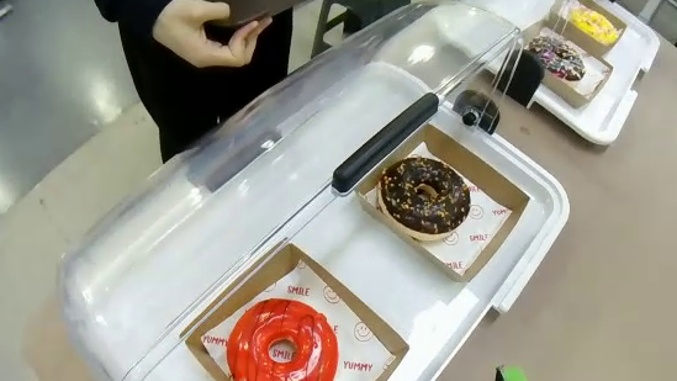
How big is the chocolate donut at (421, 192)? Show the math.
Physical span ~ 9.0 cm
Edges: (391, 167), (457, 226)
Span in pixels = sqrt((457 - 391)**2 + (226 - 167)**2) = 89 px
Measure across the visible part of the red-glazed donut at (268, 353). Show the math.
Physical span ~ 9.1 cm
Edges: (227, 353), (337, 353)
Span in pixels = 337 - 227 = 110 px
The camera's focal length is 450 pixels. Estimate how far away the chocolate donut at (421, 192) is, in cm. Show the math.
Distance = focal length * physical span / span in pixels = 450 * 9.0 / 89 = 45.5 cm
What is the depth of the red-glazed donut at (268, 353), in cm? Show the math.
Distance = focal length * physical span / span in pixels = 450 * 9.1 / 110 = 37.2 cm
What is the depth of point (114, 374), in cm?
19.8
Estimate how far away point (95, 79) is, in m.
1.686
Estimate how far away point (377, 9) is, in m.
1.455
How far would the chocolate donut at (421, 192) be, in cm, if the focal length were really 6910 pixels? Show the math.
Distance = focal length * physical span / span in pixels = 6910 * 9.0 / 89 = 698.8 cm
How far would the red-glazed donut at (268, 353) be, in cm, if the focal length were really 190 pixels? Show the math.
Distance = focal length * physical span / span in pixels = 190 * 9.1 / 110 = 15.7 cm
